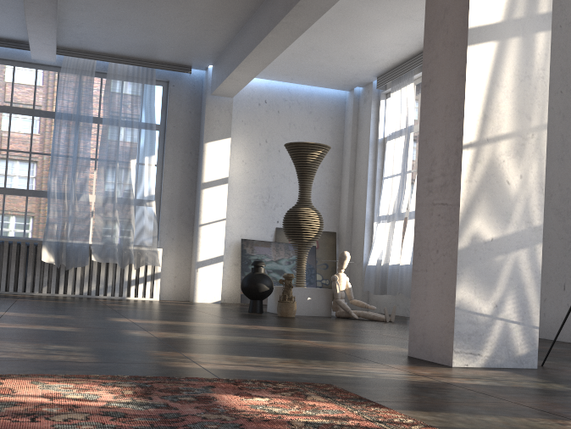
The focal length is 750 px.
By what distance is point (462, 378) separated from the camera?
3.78 meters

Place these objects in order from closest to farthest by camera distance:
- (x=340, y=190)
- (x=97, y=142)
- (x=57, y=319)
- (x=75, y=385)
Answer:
(x=75, y=385) → (x=57, y=319) → (x=97, y=142) → (x=340, y=190)

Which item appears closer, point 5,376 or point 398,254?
point 5,376

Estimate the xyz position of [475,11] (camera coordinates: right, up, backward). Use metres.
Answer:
(1.14, 1.22, -4.54)

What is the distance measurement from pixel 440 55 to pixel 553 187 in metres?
3.48

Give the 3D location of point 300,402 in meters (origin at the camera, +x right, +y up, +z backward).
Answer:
(0.05, -0.68, -2.70)

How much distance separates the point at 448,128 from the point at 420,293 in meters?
1.06

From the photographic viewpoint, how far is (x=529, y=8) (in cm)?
466

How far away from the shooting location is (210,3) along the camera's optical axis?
9.86 metres

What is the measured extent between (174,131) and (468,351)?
9.35m

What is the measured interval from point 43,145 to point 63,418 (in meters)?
10.8

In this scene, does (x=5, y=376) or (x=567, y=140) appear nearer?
(x=5, y=376)

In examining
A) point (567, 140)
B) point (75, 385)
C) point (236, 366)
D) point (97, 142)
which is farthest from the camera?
point (97, 142)

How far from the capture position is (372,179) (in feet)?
42.6

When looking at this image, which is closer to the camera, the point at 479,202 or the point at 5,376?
the point at 5,376

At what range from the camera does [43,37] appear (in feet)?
34.3

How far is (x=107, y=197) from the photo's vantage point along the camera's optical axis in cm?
1216

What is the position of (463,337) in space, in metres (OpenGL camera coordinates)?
(1.05, -0.72, -4.37)

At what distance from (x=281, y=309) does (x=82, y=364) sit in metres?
5.70

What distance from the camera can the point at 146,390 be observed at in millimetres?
2713

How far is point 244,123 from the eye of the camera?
13345 mm

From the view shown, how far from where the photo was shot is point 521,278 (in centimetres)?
452

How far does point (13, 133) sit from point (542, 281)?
853 cm
